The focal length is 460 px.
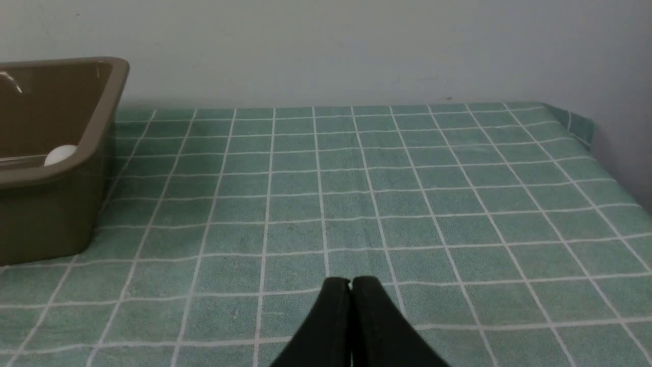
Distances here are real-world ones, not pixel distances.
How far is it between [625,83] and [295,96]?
0.407m

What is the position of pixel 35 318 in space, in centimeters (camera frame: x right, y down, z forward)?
(-20.2, 8.5, 31.2)

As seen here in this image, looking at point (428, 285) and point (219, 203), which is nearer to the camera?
point (428, 285)

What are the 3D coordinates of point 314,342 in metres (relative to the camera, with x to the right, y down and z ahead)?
(-0.004, 0.027, 0.083)

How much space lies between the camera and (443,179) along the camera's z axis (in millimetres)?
441

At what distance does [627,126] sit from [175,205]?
22.37 inches

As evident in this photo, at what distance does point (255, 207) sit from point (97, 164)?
0.130 m

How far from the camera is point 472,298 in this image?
0.321m

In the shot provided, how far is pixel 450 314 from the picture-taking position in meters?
0.310

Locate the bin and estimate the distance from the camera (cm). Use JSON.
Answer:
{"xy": [51, 214], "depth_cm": 32.9}

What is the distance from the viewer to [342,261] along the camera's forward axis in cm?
35.3

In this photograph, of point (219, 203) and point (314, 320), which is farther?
point (219, 203)

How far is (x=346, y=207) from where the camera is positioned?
409mm

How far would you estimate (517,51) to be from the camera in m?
0.547

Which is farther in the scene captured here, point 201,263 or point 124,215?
point 124,215

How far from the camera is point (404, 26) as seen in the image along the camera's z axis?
1.727 feet

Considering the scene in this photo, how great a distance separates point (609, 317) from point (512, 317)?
2.51 inches

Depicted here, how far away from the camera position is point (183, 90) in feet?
1.856
